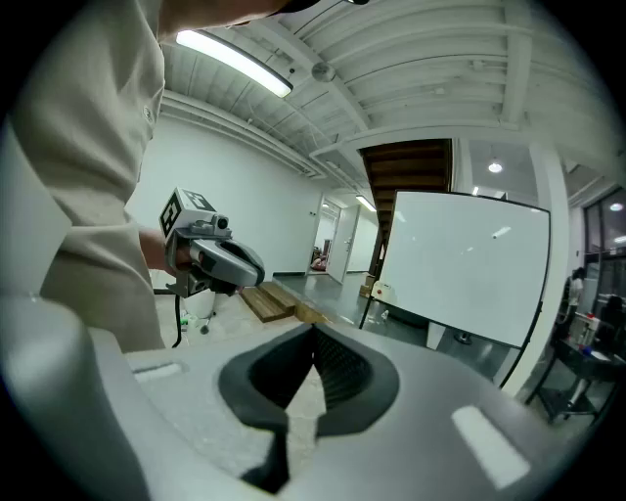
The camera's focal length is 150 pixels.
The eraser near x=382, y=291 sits 0.94m from the camera.
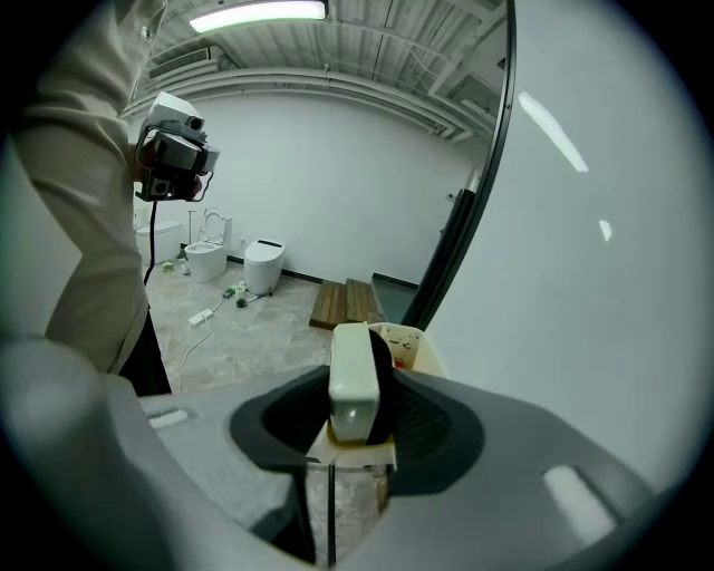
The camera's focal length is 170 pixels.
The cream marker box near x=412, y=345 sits 0.18m from the camera.
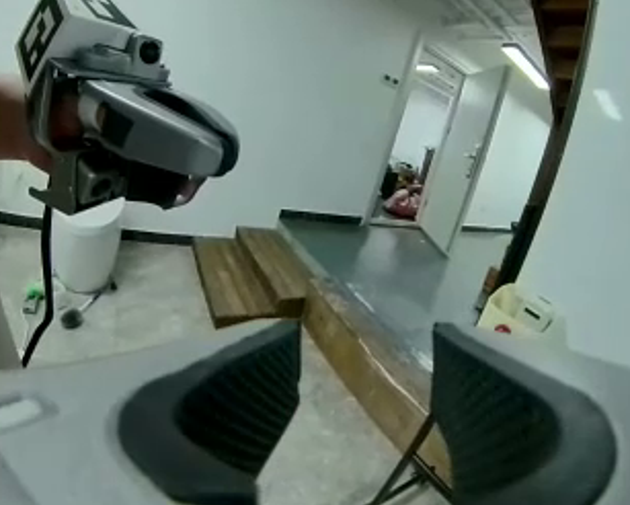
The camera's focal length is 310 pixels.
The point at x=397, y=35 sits 2.28m from the camera.
